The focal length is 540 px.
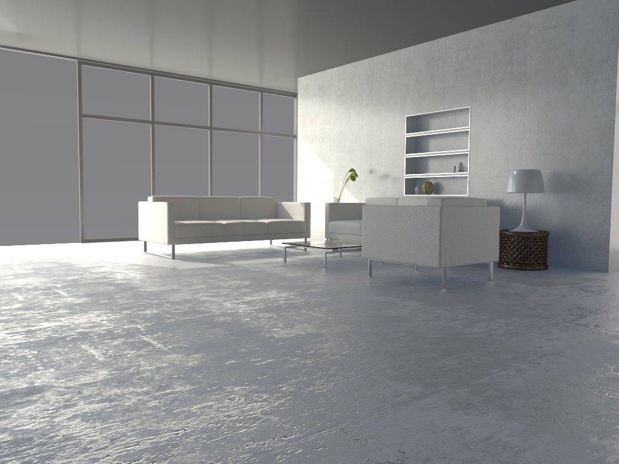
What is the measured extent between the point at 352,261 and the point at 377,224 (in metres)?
1.30

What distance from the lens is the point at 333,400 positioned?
5.60ft

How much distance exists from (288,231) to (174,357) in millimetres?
4316

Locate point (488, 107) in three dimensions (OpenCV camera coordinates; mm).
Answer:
(1915, -1334, 5727)

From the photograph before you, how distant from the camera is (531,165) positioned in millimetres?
5371

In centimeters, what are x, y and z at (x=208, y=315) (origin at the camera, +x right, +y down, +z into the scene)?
(-55, 46, 292)

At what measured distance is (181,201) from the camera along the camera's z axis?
6.20 m

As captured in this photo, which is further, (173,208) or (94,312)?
(173,208)

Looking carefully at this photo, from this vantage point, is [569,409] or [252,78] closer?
[569,409]

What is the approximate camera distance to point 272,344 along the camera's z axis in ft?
7.76

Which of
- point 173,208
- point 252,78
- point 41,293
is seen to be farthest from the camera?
point 252,78

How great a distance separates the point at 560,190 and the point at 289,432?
4.53m

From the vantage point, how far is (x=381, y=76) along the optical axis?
6920 mm

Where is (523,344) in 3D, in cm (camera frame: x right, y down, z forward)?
(96, 50, 240)

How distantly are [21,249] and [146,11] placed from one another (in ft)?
10.6

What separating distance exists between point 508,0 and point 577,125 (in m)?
1.33

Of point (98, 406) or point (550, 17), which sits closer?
point (98, 406)

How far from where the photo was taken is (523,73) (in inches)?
213

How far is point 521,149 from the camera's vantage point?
215 inches

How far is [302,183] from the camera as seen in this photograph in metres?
8.29

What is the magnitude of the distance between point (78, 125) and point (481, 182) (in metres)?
5.30

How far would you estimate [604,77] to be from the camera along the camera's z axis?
4808mm

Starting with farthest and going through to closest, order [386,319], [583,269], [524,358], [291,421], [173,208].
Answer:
[173,208]
[583,269]
[386,319]
[524,358]
[291,421]
